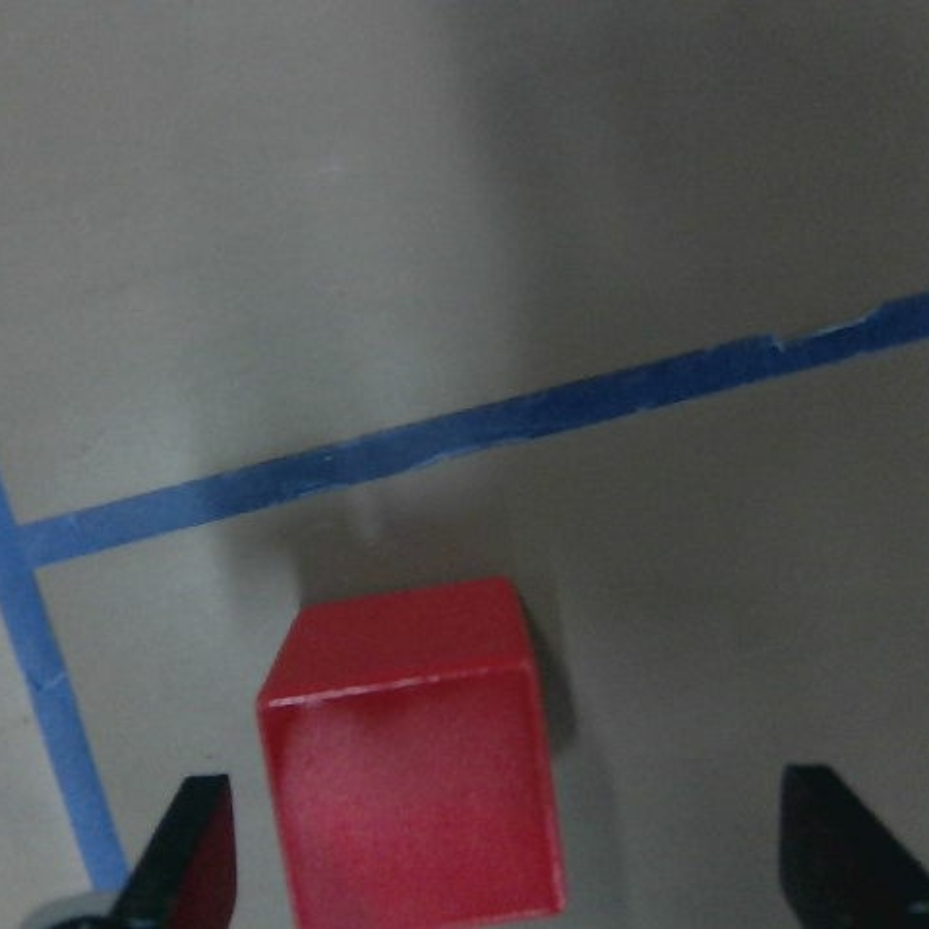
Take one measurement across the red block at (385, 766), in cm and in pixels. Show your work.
Real size ≈ 4.8 cm
Opposite edges: (272, 783), (544, 743)
Size in pixels = sqrt((544 - 272)^2 + (783 - 743)^2) = 275 px
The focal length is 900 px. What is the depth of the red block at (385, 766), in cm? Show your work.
Distance from the camera = focal length * real size / size in pixels = 900 * 4.8 / 275 = 15.7 cm
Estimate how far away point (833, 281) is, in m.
0.189
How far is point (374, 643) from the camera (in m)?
0.171
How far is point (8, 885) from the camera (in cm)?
21.2
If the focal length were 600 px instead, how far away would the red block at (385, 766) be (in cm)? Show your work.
Distance from the camera = focal length * real size / size in pixels = 600 * 4.8 / 275 = 10.5 cm
